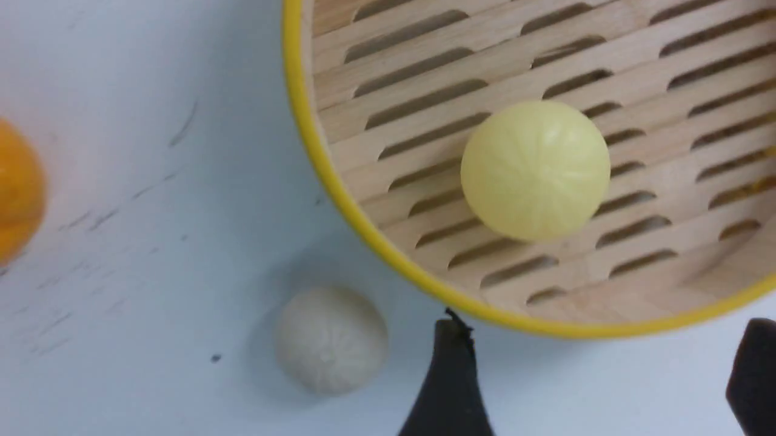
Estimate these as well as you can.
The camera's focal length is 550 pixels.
Question: Quick one: is the yellow bun @ (x=535, y=164) under 2 centimetres wide? True or false?
Answer: False

Question: Estimate depth: the yellow bun @ (x=535, y=164). In centimeters, please. No need to be exact.
Answer: About 19 centimetres from the camera.

